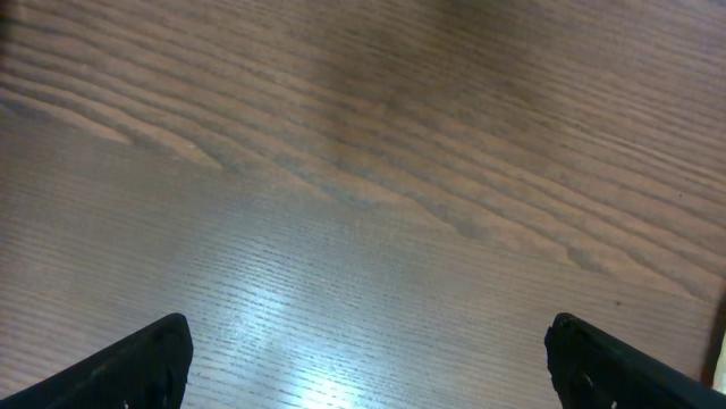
how much further back is the surface at (548, 35) compared to the surface at (605, 344)
(in millimetres) Roughly is fine. Return JSON.

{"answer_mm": 172}

Not the pixel distance, the real one: how far is the surface at (129, 48) from the surface at (598, 290), in millimetres? Roughly is fine. Return JSON.

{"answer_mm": 357}

Say the depth of the surface at (598, 290). (in millimetres) Roughly is fine. Return JSON.

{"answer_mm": 263}

